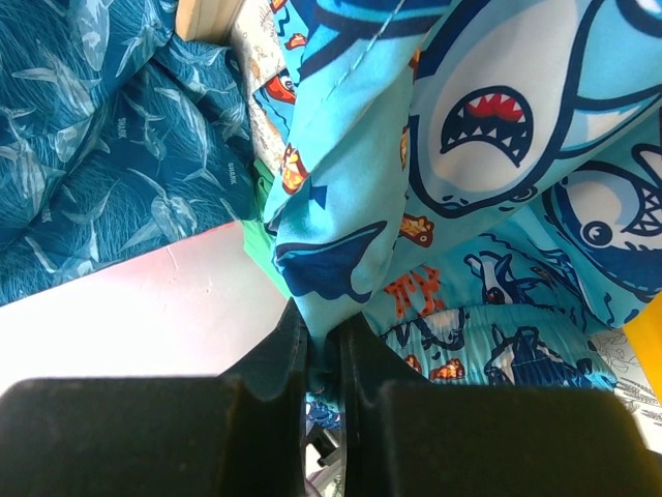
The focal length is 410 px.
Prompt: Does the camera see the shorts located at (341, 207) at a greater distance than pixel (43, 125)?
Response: Nope.

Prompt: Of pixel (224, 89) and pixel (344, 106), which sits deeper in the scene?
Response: pixel (224, 89)

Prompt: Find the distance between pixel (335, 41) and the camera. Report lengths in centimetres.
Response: 8.6

